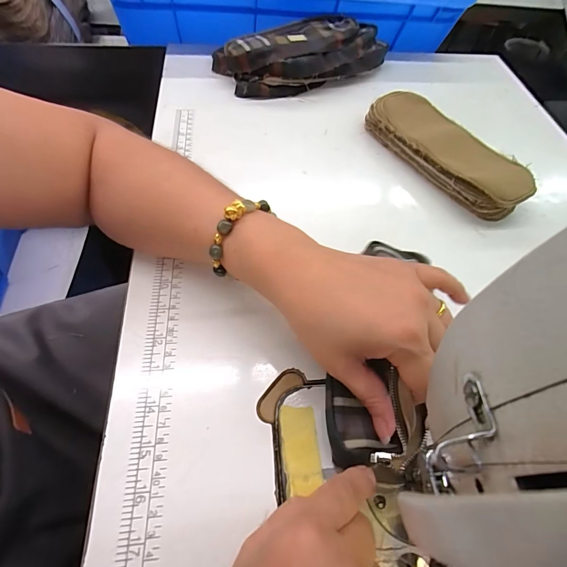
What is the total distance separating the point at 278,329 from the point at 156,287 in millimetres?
110

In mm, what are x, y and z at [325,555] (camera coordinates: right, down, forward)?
(17, 111, 140)

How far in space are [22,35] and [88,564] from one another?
637mm

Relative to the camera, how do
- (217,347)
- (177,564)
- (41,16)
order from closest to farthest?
(177,564) < (217,347) < (41,16)

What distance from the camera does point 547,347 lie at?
570 millimetres

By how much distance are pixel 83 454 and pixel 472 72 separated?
0.712 m

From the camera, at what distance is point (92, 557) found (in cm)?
19.2

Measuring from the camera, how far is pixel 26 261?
685mm

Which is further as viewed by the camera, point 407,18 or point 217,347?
point 407,18

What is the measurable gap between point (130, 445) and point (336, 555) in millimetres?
147

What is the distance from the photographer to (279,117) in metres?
0.432

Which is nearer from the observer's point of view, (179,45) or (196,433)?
(196,433)

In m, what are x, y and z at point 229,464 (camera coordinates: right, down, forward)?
(-0.035, 0.117, 0.221)

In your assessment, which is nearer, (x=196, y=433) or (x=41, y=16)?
(x=196, y=433)

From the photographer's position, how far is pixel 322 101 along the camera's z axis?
0.458 metres

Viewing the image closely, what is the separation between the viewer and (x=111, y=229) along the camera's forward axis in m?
0.288

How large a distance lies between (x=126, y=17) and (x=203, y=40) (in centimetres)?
10.6

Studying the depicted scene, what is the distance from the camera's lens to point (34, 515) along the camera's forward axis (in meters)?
0.304

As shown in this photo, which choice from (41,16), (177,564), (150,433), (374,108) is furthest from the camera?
(41,16)

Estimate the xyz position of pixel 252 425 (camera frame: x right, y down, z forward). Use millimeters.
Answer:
(-22, 98, 237)

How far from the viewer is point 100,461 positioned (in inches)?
8.56

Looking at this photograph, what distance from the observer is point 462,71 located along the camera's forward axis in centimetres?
52.5

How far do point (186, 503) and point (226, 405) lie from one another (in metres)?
0.062
